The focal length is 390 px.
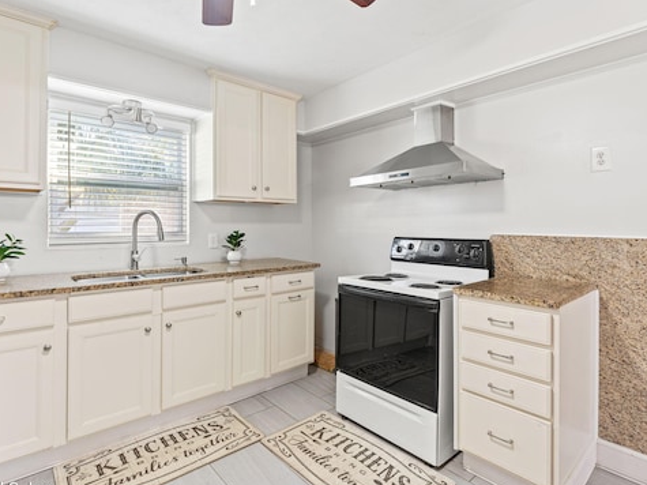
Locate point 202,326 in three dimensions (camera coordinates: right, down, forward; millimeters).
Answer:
(-772, 532, 2535)

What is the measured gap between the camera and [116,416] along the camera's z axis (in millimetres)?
2211

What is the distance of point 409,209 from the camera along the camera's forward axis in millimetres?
2894

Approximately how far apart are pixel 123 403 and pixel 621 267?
2.74m

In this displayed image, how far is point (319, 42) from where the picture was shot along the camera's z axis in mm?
2392

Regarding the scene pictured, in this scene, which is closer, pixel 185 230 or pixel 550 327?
pixel 550 327

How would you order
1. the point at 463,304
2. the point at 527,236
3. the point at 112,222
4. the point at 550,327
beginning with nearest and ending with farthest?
the point at 550,327 < the point at 463,304 < the point at 527,236 < the point at 112,222

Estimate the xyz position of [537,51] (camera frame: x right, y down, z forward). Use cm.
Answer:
(110, -98, 191)

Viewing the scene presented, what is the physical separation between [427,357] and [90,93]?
2.59m

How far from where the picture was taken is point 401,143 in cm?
295

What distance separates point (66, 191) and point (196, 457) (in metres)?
1.81

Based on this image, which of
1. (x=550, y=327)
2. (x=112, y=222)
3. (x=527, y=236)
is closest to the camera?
(x=550, y=327)

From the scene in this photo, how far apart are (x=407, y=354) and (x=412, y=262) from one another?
0.79 metres

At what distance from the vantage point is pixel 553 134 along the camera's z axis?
2.12 m

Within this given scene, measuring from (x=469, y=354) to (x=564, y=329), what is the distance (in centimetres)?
44

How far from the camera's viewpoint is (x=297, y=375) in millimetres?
3179

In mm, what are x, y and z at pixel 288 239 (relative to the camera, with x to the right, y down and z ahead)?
(-329, -38, 3671)

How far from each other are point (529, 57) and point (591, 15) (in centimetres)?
30

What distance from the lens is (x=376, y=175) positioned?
8.35 ft

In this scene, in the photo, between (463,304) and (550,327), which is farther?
(463,304)

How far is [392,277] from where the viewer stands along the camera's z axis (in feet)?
8.87

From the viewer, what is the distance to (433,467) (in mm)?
2026

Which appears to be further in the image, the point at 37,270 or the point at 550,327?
the point at 37,270
